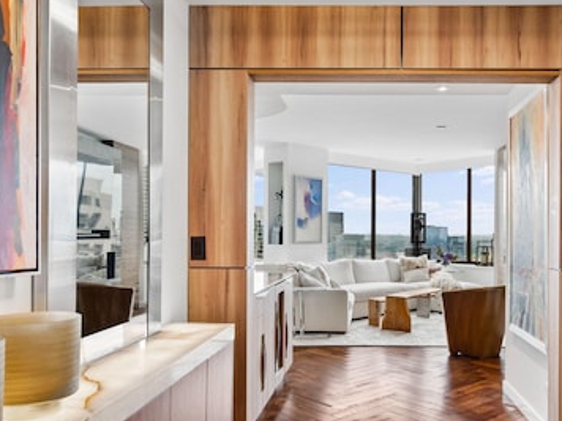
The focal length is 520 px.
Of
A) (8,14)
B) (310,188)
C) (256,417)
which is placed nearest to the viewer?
(8,14)

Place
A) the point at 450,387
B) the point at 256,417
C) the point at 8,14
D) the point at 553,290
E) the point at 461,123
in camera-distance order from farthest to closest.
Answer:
the point at 461,123 > the point at 450,387 > the point at 256,417 > the point at 553,290 > the point at 8,14

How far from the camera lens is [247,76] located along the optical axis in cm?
284

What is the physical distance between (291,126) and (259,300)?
12.4ft

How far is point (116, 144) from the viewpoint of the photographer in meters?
2.07

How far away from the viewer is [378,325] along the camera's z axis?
22.1 ft

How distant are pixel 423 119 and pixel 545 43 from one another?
11.0 feet

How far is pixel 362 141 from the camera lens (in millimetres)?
7548

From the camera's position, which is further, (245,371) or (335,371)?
(335,371)

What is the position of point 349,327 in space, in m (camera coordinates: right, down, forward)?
(0.91, 1.53, 6.64)

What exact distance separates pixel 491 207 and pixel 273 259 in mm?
3835

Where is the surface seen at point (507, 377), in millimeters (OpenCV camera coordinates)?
(1741, 1293, 3713)

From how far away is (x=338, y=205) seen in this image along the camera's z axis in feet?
29.6

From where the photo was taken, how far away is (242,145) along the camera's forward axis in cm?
285

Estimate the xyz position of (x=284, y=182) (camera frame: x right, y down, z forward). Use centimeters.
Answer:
(9, -42, 790)

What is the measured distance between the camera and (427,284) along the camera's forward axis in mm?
8024

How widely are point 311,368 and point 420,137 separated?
12.4ft

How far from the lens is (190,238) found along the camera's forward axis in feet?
9.42

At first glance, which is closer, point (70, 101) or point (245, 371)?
point (70, 101)

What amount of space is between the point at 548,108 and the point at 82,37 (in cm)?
231

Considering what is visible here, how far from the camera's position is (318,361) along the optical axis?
16.3 feet

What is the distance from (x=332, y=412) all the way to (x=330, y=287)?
2916mm
